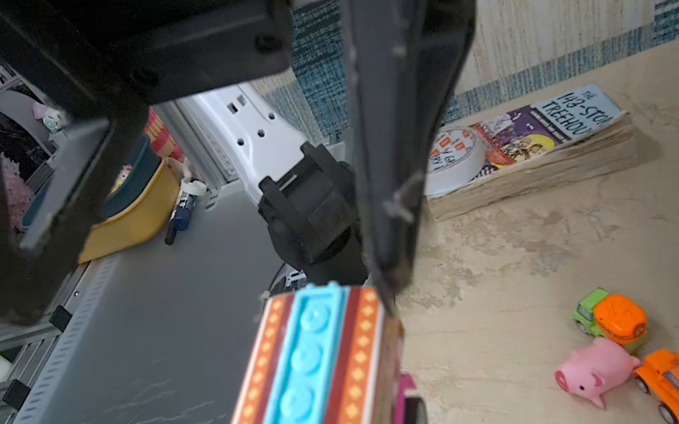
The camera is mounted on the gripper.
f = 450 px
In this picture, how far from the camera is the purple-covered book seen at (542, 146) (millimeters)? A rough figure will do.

about 479 mm

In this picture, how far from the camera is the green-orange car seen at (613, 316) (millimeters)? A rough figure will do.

about 312 mm

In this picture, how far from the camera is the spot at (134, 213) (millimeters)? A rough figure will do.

about 724 mm

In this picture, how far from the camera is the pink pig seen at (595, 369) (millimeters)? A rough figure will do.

about 296 mm

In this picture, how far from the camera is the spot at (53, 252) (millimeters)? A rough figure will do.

about 103 mm

